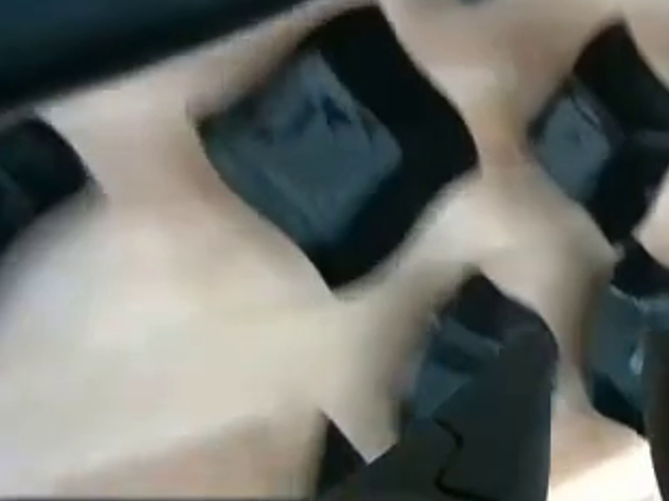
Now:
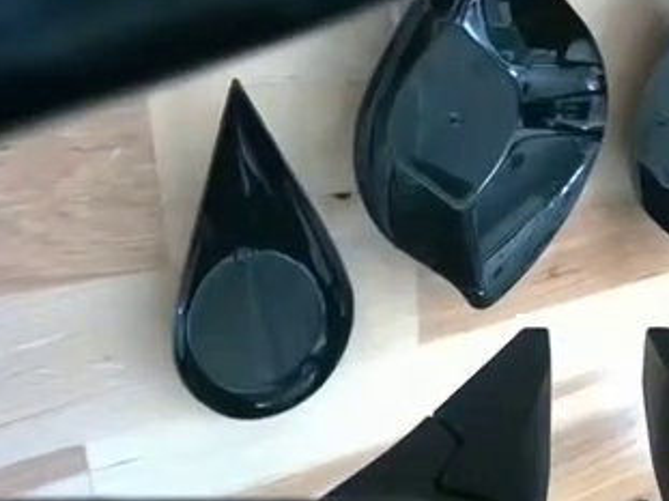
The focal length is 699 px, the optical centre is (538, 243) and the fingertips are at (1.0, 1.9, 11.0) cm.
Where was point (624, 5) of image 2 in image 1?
[564, 274]
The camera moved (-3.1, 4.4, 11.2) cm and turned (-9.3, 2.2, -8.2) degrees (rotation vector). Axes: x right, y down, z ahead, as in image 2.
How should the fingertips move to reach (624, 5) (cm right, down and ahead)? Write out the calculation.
Same point in image 1: (564, 274)
Lens distortion: small
Without the rotation = (564, 274) rotated by (9.3, -2.2, 8.2) degrees = (541, 162)
Shift in y = 162 − 5 = 157 px
Pixels from centre = 162 − 243 = -81 px
Depth = (focal length × move down − pixels from centre × move ahead) ÷ shift = (699 × 4.4 − (-81) × 11.2) ÷ 157 = (3075.6 − (-907.2)) ÷ 157 = 3982.8 ÷ 157 = 25.4 cm
Right of the camera = (x − centre x) × depth ÷ focal length = (624 − 538) × 25.4 ÷ 699 = 3.1 cm
Down from the camera = (y − centre y) × depth ÷ focal length = (5 − 243) × 25.4 ÷ 699 = -8.6 cm
Offset = (right, down, depth) − fingertips = (3.1, -8.6, 25.4) − (1.0, 1.9, 11.0) = (2.1, -10.5, 14.4) cm
Between the fingers? no
